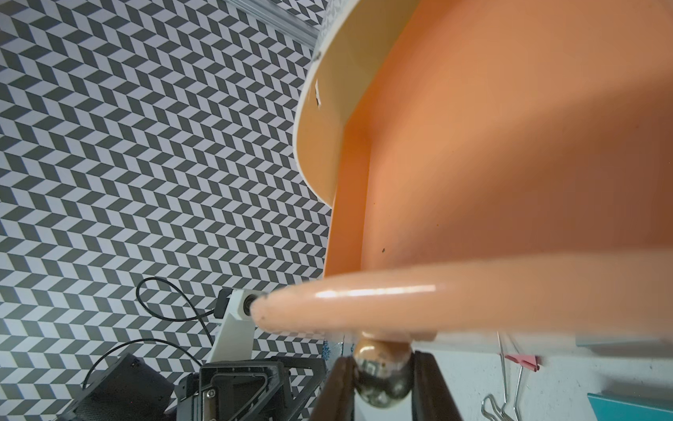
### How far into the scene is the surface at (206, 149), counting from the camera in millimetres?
Maybe 605 mm.

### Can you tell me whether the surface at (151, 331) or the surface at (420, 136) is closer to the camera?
I'd say the surface at (420, 136).

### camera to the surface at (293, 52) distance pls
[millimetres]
About 659 mm.

